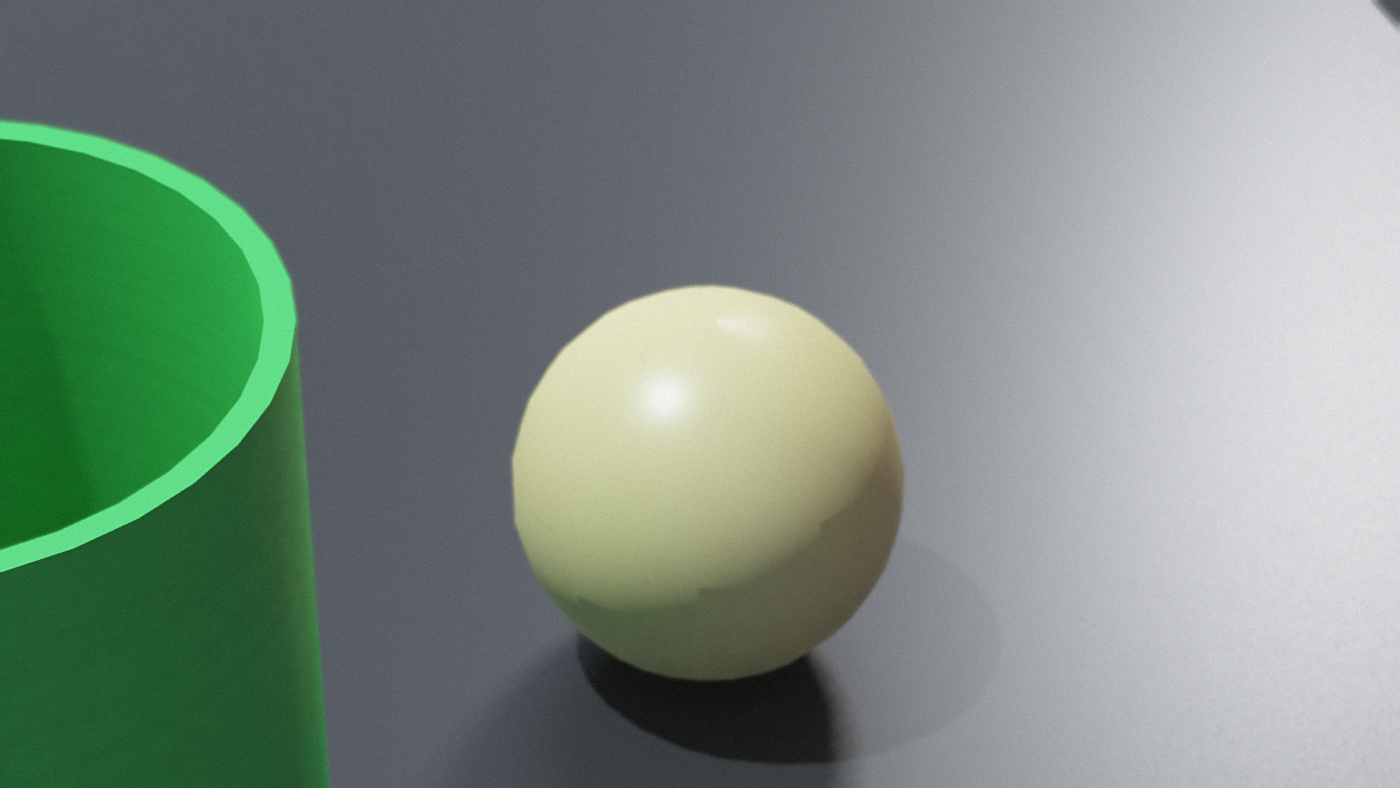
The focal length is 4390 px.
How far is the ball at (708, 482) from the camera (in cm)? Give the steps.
True size ≈ 4.6 cm
Endpoints: (708, 287), (708, 679)
Apparent size = 679 − 287 = 392 px
Depth = focal length × true size ÷ apparent size = 4390 × 4.6 ÷ 392 = 51.5 cm
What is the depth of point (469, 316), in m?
0.590
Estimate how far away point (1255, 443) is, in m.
0.565
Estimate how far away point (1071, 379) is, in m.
0.577
